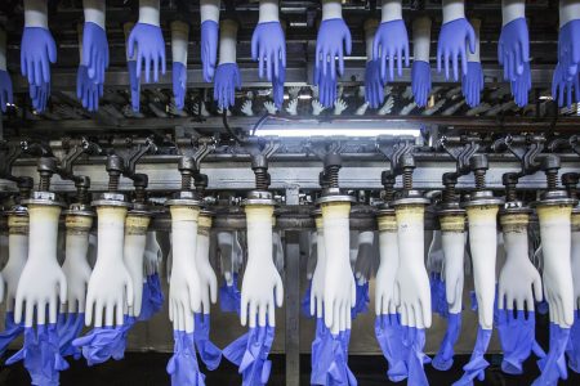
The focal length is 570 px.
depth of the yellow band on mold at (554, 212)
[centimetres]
Around 144.9 cm.
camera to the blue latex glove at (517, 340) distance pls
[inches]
About 58.7 in from the camera.
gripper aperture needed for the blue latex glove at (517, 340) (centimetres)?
Around 9.0 cm across.
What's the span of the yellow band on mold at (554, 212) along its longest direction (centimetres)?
I make the yellow band on mold at (554, 212) about 8.5 cm.
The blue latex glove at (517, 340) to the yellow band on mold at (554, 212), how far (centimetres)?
They're about 34.4 cm apart.
